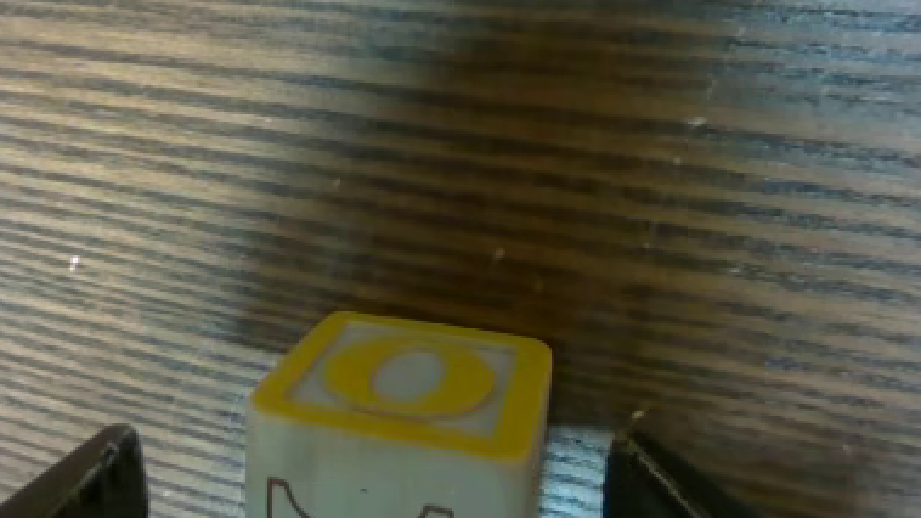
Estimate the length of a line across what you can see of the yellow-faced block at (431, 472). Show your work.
True size ≈ 2.9 cm
Opposite edges: (249, 467), (538, 476)
Size in the image = √((538 − 249)² + (476 − 467)²) = 289 px
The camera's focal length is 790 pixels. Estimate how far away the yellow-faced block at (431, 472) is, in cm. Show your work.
Depth = focal length × true size / size in the image = 790 × 2.9 / 289 = 7.9 cm
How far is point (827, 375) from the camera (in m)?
0.092
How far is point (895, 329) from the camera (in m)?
0.089
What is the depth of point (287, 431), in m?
0.080
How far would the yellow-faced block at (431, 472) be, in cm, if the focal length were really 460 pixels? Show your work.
Depth = focal length × true size / size in the image = 460 × 2.9 / 289 = 4.6 cm
